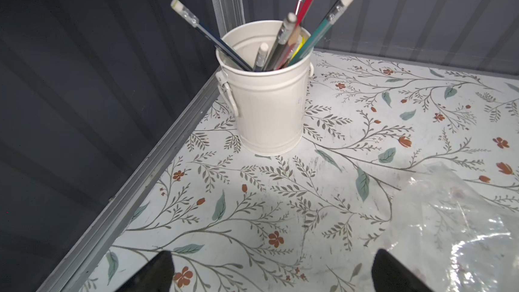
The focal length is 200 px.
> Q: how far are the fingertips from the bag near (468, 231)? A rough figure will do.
22 centimetres
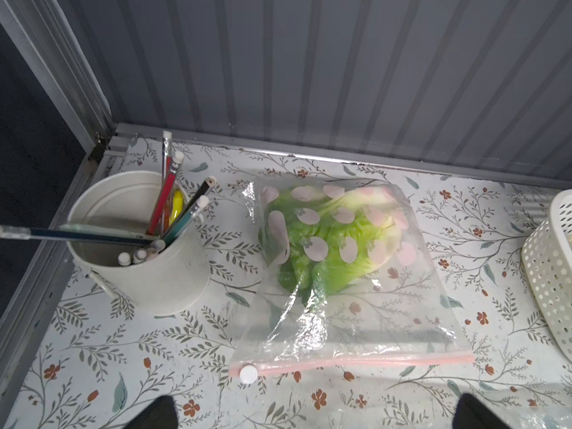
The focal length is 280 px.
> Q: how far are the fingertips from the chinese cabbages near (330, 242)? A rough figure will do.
19 centimetres
